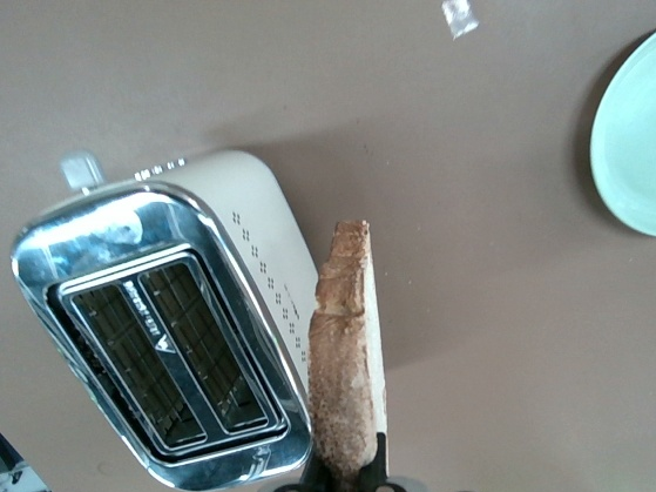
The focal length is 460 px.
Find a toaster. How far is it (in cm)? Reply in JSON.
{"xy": [168, 282], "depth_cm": 32.5}
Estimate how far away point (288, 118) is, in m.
0.433
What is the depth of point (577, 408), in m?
0.567
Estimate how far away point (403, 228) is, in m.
0.475
